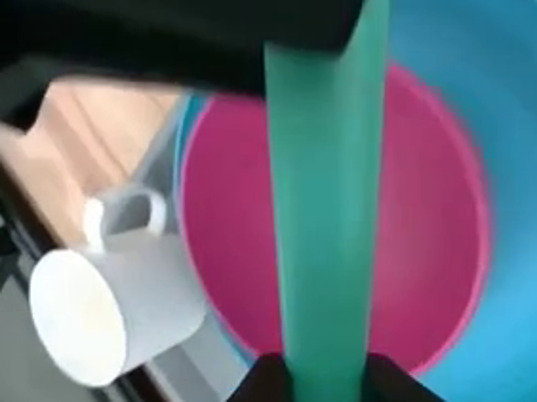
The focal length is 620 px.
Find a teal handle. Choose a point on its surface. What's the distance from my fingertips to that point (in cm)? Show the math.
Where the fingertips would meet: at (332, 386), depth ≈ 11.0 cm
Teal handle: at (322, 88), depth ≈ 8.5 cm
Forward = object depth - fingertip depth = 8.5 - 11.0 = -2.5 cm
Right of the fingertips ≈ -0.4 cm
Down from the fingertips ≈ -4.5 cm
Distance = √(forward² + right² + down²) = √((-2.5)² + (-0.4)² + (-4.5)²) = 5.2 cm
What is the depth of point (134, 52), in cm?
11.4
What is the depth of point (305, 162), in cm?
9.0
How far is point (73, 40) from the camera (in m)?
0.115
